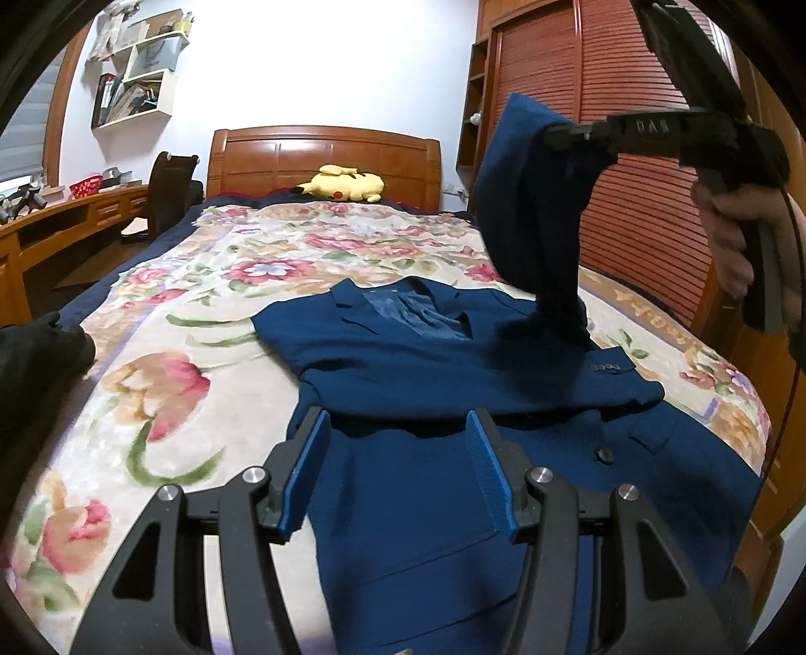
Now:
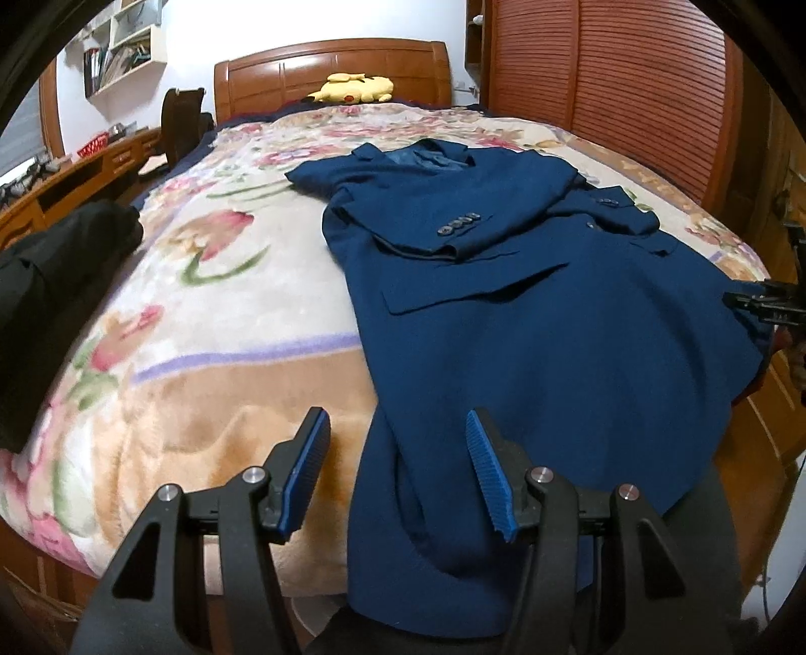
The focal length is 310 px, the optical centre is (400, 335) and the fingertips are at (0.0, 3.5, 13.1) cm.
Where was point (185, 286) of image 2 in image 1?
[131, 484]
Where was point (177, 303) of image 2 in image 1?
[124, 513]
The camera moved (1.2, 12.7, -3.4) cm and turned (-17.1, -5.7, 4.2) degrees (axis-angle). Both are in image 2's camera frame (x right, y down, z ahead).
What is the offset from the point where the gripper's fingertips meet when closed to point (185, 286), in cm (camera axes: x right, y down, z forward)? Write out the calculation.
Match in image 1: (131, 484)
Lens distortion: too large to triangulate
Depth by eye ≈ 24.0 cm
Right of the camera ≈ -20.5 cm
Down from the camera ≈ -4.6 cm
Offset = (right, down, depth) - fingertips = (-20.5, -4.6, 24.0) - (0.0, 3.5, 13.1) = (-20.5, -8.1, 10.9) cm
Would the fingertips close on that exact spot? no
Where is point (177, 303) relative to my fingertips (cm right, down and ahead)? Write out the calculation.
Match in image 1: (124, 513)
Lens distortion: too large to triangulate
Depth by eye ≈ 21.6 cm
Right of the camera ≈ -19.3 cm
Down from the camera ≈ -2.8 cm
Offset = (right, down, depth) - fingertips = (-19.3, -2.8, 21.6) - (0.0, 3.5, 13.1) = (-19.3, -6.3, 8.5) cm
Would the fingertips close on that exact spot? no
